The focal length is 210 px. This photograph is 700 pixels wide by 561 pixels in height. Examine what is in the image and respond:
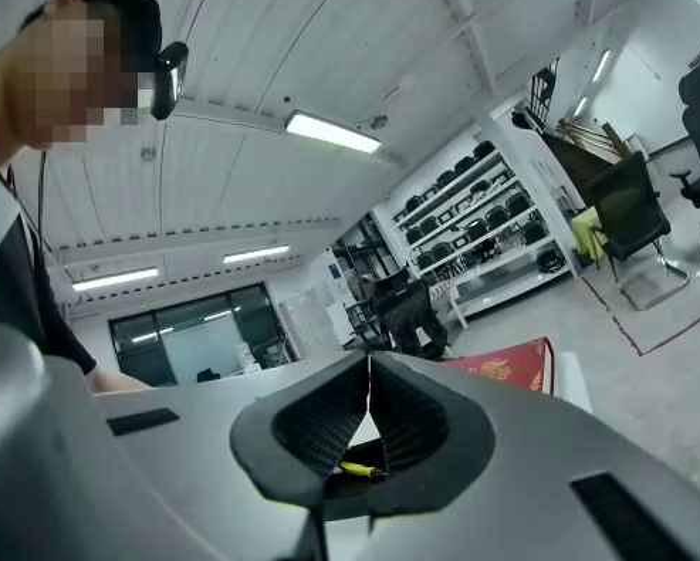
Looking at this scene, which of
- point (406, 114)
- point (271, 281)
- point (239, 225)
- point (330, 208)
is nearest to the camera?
point (406, 114)

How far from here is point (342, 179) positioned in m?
3.35

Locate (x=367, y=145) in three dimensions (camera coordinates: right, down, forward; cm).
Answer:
(17.4, -151.3, 212.3)

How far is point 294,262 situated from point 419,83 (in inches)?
196.19

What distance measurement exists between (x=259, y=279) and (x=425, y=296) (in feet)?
15.13

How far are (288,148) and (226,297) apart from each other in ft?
13.55

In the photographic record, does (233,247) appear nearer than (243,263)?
Yes

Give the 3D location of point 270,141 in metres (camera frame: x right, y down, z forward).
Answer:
(-0.882, -1.449, 1.949)

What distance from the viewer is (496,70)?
1773 mm

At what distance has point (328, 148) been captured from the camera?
214.0 cm

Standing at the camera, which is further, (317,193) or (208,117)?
(317,193)

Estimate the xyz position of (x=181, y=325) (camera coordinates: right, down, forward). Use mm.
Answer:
(-3710, 1098, 4184)

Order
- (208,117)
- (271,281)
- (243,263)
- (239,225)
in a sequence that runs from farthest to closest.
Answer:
(271,281) > (243,263) > (239,225) > (208,117)

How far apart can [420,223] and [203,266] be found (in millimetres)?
4148

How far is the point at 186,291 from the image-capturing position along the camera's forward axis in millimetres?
4318

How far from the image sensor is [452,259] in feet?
10.19

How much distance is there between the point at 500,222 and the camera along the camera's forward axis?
2.36 metres

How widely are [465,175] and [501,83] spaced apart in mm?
1724

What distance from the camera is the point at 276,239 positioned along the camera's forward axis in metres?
4.34

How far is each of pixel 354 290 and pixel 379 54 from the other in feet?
18.79

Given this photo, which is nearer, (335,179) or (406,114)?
(406,114)

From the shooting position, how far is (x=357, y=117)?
2.08m

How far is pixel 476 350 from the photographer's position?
215.6 cm
